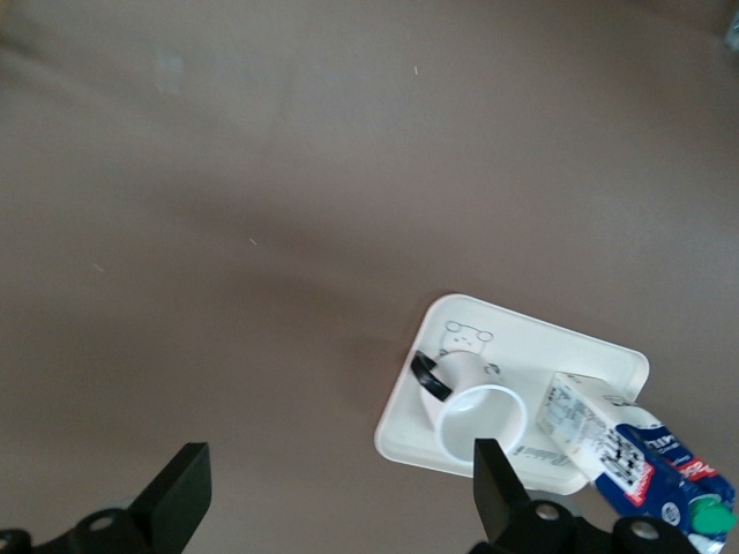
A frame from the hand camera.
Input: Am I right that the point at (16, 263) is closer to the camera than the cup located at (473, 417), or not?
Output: Yep.
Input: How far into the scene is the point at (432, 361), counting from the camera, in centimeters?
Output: 49.3 centimeters from the camera.
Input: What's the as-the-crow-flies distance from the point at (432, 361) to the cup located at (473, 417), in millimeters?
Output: Around 106 millimeters, point to point.
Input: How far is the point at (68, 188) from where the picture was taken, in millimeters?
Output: It's roughly 398 millimeters from the lens.
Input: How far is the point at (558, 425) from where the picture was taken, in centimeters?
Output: Around 51.9 centimeters.
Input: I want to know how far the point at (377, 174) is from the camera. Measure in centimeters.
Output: Somewhere near 43.8 centimeters.
